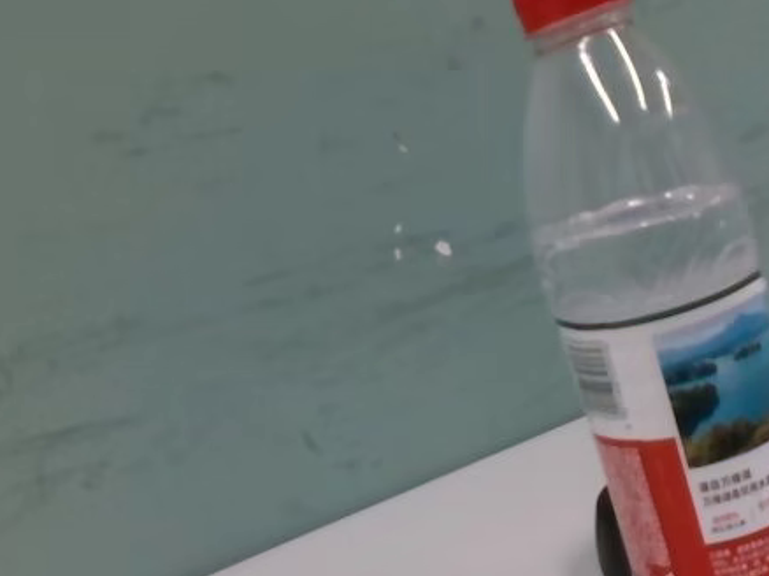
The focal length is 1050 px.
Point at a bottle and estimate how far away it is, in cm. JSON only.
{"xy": [639, 225], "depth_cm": 28.8}
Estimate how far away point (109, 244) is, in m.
0.525
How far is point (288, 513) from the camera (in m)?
0.580
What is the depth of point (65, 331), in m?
0.523
